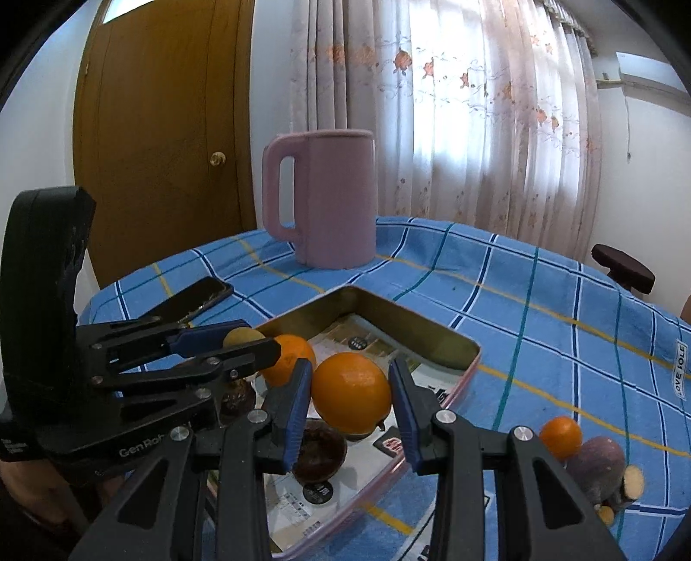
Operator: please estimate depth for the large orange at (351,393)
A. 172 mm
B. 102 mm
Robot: B.
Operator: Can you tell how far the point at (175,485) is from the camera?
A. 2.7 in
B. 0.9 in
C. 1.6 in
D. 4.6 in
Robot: C.
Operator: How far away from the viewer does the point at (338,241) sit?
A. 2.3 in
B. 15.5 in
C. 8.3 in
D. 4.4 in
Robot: B.
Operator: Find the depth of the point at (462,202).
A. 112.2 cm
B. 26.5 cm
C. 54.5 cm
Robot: A.
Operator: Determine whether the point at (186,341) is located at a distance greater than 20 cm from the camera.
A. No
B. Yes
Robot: A.
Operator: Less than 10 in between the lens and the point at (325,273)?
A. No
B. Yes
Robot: A.
